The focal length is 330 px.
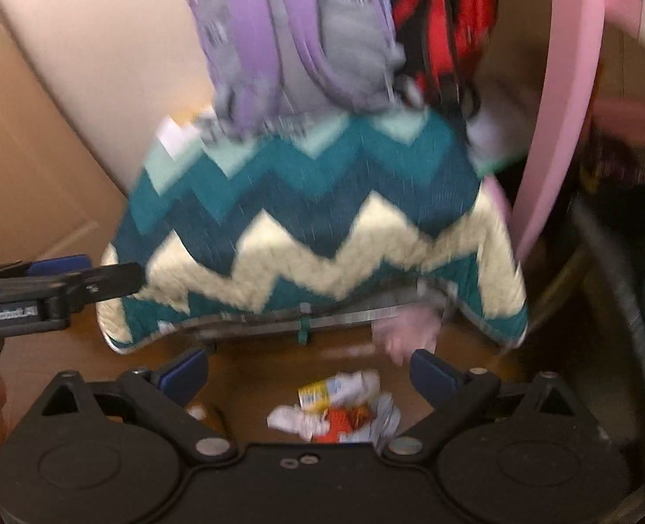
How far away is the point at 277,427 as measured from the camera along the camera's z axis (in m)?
0.642

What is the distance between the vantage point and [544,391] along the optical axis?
71mm

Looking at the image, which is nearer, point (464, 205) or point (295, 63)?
point (464, 205)

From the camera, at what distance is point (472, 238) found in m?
0.411

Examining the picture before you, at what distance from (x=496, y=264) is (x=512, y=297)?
0.066 m

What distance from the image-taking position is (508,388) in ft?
0.264

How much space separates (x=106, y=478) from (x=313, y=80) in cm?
57.5

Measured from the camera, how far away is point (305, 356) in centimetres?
71.9

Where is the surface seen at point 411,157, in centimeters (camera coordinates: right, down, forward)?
(12.8, -15.0, 44.1)

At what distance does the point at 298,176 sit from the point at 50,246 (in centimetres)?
100.7

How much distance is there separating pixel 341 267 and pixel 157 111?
2.211 ft

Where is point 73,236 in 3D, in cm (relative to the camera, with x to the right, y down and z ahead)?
(-83.0, -9.6, 86.0)

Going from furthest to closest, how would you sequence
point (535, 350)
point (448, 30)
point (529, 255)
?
point (535, 350) > point (529, 255) > point (448, 30)

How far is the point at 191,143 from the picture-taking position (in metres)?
0.605

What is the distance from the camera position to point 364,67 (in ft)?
1.546

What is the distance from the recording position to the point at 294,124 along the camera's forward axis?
1.747 ft

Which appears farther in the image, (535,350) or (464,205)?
(535,350)

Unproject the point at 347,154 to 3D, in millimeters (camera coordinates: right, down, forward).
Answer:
(38, -163, 474)

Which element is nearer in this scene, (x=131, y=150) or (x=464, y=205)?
(x=464, y=205)

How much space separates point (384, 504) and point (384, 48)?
0.577m

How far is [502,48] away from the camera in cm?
58.7

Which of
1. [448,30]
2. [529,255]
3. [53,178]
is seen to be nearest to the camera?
[448,30]

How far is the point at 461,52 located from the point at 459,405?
49.7 cm
